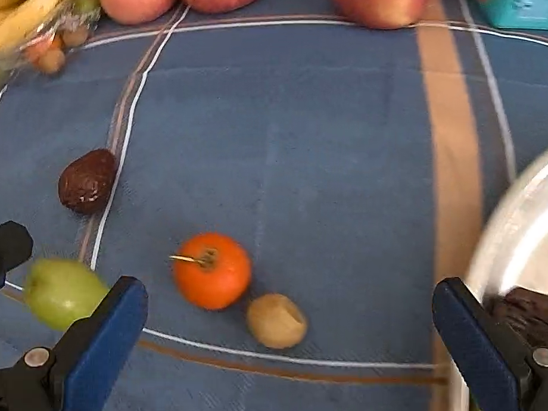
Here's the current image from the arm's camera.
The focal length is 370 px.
In a mirrored, selfie-style preview of this shot, which way from the small brown fruit at 85,184 is the orange fruit at 211,265: left or right?
Answer: Left.
Does the green fruit at 62,289 lie within pixel columns 0 to width / 2?
Answer: Yes.
To slide the small brown fruit at 85,184 away from the orange fruit at 211,265, which way do I push it, left or right, from the camera's view?
Answer: Left.
With columns numbered from the right edge, is the column shift that would bring the green fruit at 62,289 to the centre positive or negative?
Answer: Negative.
